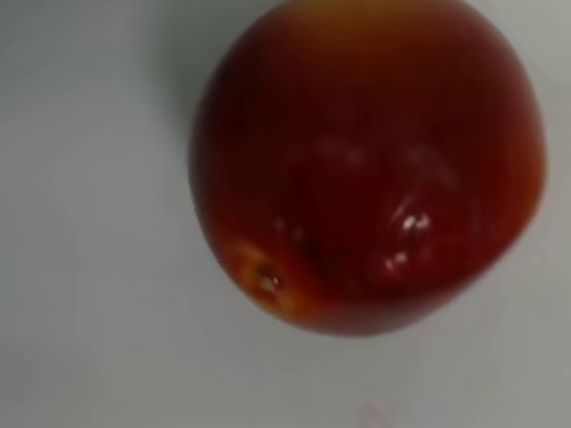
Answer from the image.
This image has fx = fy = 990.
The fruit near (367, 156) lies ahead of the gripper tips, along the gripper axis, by 0.06 m.
